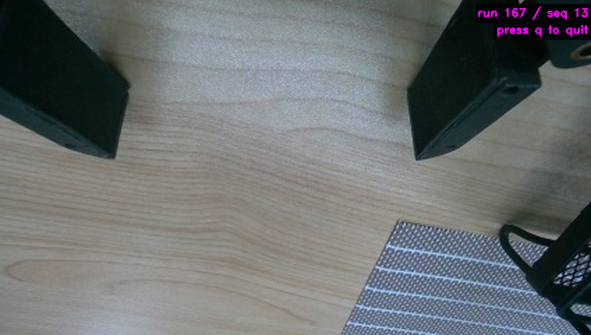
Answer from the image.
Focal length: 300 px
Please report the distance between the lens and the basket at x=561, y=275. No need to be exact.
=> 9 centimetres
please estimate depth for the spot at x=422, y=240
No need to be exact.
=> 12 centimetres
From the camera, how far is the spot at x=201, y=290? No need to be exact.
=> 14 centimetres
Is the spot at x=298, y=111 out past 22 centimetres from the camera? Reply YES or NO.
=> NO
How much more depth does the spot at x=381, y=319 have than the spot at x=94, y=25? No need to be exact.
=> 6 centimetres
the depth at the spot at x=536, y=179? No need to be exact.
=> 11 centimetres
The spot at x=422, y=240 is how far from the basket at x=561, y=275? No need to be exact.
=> 4 centimetres
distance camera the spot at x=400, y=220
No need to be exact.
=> 12 centimetres
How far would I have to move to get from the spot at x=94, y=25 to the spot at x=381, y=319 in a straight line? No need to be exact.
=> 16 centimetres
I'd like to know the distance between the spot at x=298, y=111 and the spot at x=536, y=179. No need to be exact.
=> 9 centimetres
